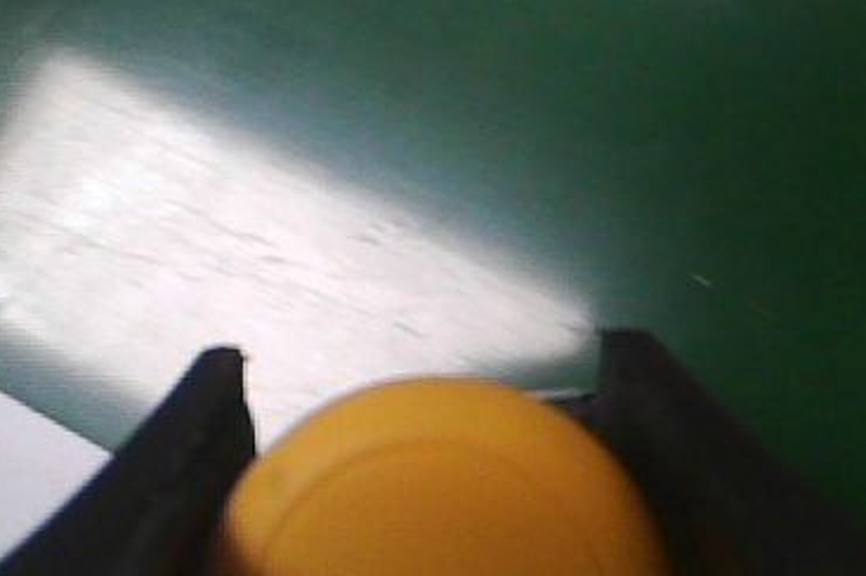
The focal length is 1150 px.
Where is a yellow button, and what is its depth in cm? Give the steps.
Location: (435, 544)
Opposite edges: (215, 542), (659, 542)
Size in pixels = 659 − 215 = 444 px
Physical size ≈ 3.5 cm
Depth = focal length × physical size / size in pixels = 1150 × 3.5 / 444 = 9.1 cm
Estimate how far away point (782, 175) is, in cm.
21.5
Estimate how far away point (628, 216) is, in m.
0.22
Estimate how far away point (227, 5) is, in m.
0.24
